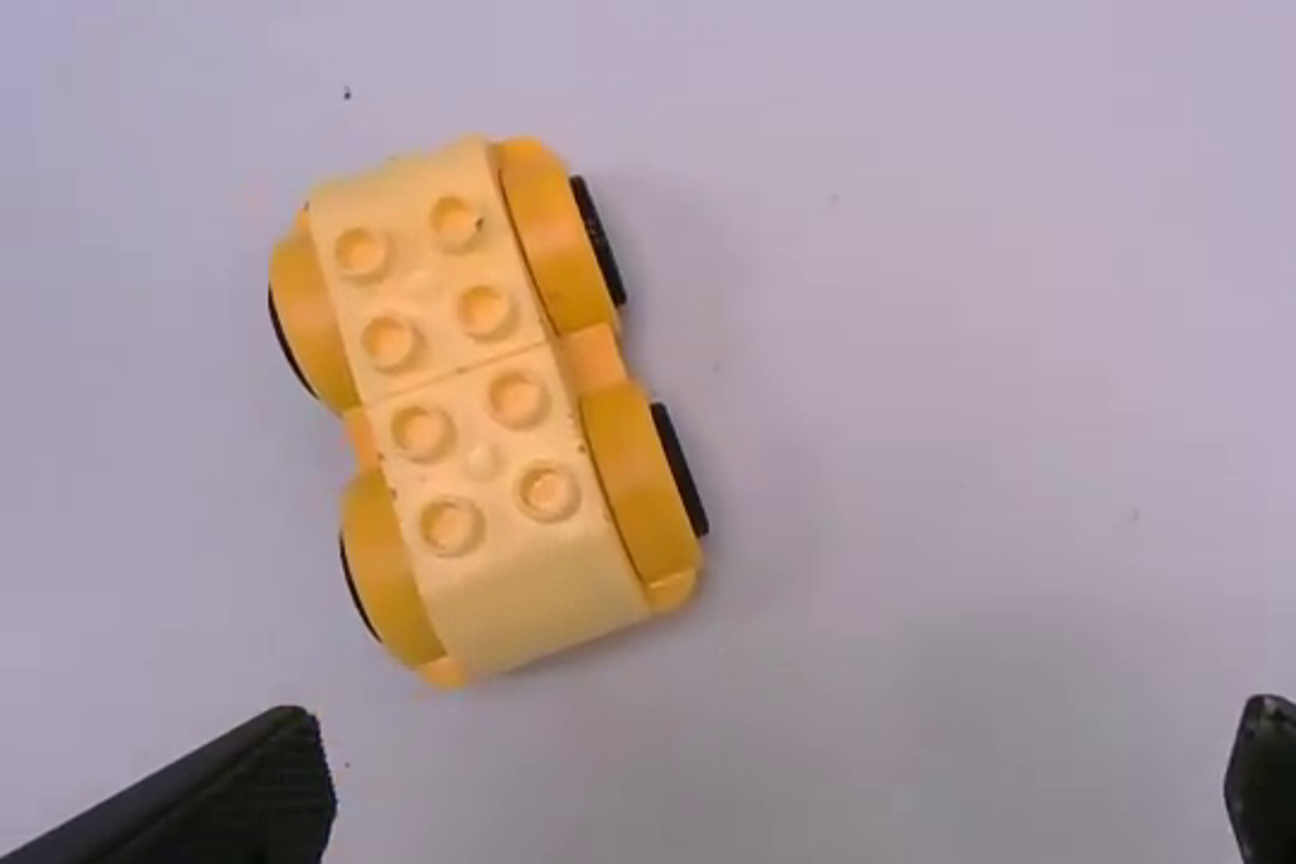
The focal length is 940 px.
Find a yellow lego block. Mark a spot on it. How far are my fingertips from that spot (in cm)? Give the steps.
Where the fingertips would meet: at (776, 754), depth ≈ 9.5 cm
Yellow lego block: at (523, 518), depth ≈ 14.8 cm
Forward = object depth - fingertip depth = 14.8 - 9.5 = 5.3 cm
Right of the fingertips ≈ -3.9 cm
Down from the fingertips ≈ -1.8 cm
Straight-line distance = √(forward² + right² + down²) = √(5.3² + (-3.9)² + (-1.8)²) = 6.8 cm
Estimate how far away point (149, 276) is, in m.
0.193
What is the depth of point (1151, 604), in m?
0.188
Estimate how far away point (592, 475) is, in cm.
15.1
